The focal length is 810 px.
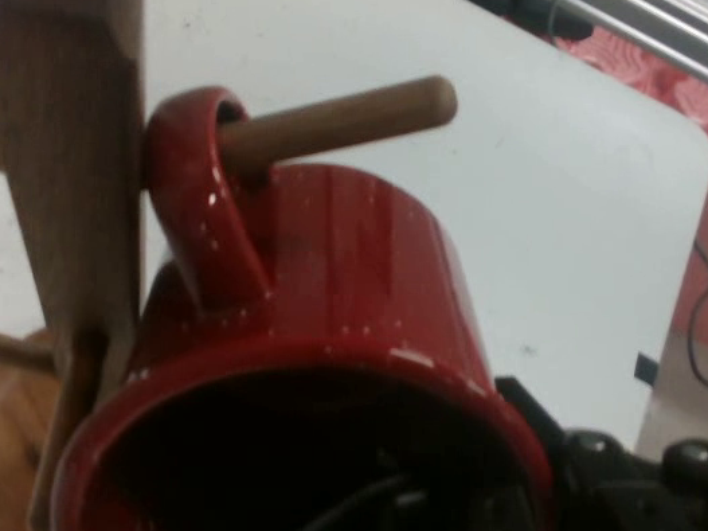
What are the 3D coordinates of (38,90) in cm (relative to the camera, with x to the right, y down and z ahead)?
(-4.8, -2.7, 12.6)

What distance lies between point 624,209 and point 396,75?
0.176 metres

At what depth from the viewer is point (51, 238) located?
165 mm

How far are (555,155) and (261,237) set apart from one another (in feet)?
1.369

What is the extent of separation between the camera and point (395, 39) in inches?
22.17

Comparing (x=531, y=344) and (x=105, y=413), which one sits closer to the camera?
(x=105, y=413)

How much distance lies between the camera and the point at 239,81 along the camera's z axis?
20.35 inches

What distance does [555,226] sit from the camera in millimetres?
526

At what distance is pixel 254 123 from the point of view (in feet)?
0.513

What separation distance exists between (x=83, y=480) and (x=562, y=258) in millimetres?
411

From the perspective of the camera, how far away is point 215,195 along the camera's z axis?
0.149 metres

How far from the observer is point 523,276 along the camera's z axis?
1.652ft

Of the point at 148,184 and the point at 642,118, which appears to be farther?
the point at 642,118

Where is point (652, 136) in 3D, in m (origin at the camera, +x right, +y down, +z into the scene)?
(0.212, -0.092, 0.581)

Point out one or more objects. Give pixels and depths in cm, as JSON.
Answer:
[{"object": "peg", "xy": [340, 118], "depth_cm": 15.1}, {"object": "upright post", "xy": [61, 124], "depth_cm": 13.3}]

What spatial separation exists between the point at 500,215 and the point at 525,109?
91 millimetres

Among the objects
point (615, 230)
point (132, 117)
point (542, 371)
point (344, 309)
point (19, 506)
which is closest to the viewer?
point (132, 117)

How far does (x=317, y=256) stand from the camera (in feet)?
0.543
